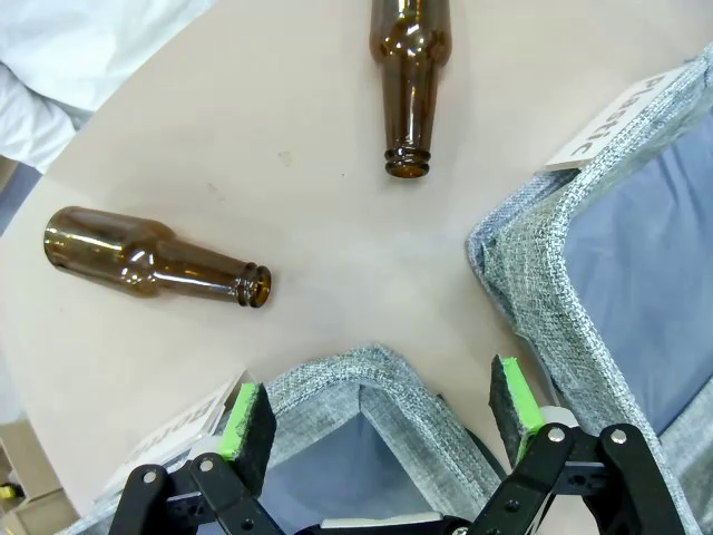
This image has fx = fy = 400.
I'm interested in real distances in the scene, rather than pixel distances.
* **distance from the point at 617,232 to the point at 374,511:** 24.4 cm
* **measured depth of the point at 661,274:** 21.7 cm
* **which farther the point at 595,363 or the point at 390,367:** The point at 390,367
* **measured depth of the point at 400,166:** 22.5 cm
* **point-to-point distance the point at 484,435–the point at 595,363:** 12.9 cm
